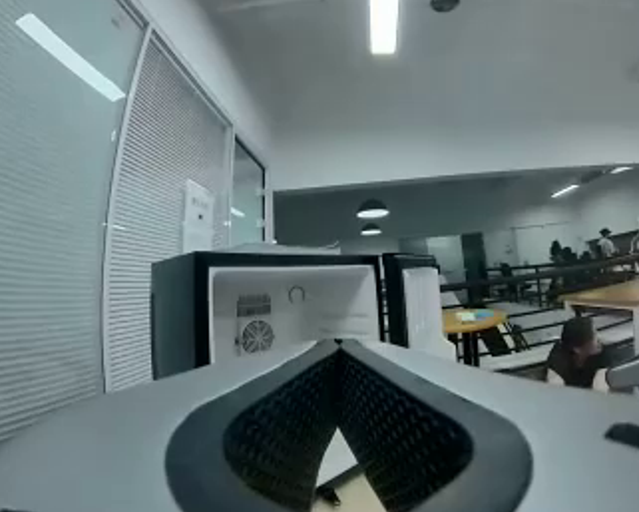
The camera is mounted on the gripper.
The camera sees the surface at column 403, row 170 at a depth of 3.0 m.
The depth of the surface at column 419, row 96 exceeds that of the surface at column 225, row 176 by 0.8 m.
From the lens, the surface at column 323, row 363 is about 0.1 m away.
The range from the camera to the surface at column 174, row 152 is 1.5 m.
